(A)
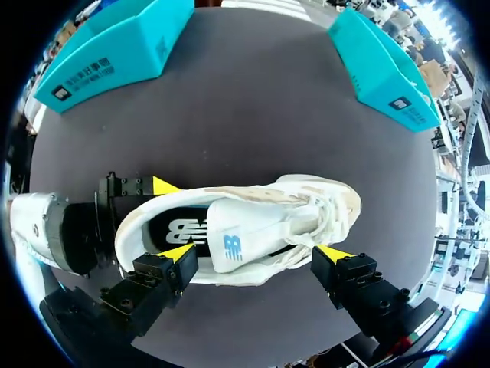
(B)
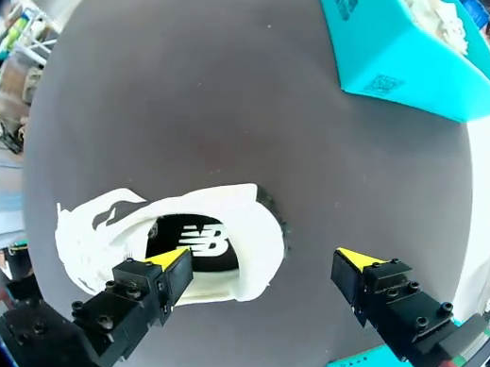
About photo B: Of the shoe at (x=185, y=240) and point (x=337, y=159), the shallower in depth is the shoe at (x=185, y=240).
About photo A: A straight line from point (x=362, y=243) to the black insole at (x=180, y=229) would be 31.9 cm long.
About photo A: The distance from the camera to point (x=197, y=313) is 19.2 cm.
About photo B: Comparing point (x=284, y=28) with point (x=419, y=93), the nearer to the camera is point (x=419, y=93).
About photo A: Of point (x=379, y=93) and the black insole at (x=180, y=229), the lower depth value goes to the black insole at (x=180, y=229).
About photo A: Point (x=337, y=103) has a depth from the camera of 26.0 cm.
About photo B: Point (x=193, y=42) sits 21.2 cm from the camera.
